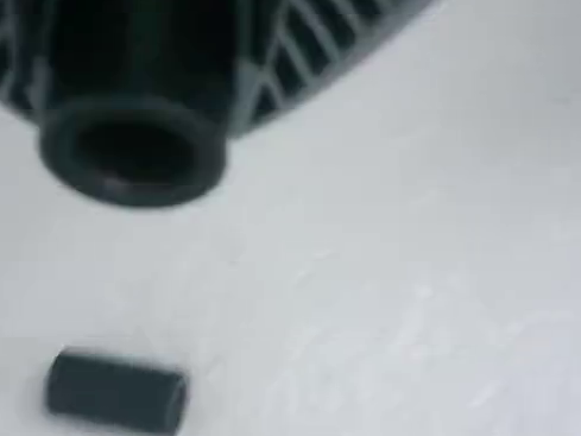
<question>What's the additional depth of the point at [45, 322] compared with the point at [133, 20]?</question>
<answer>20.1 cm.</answer>
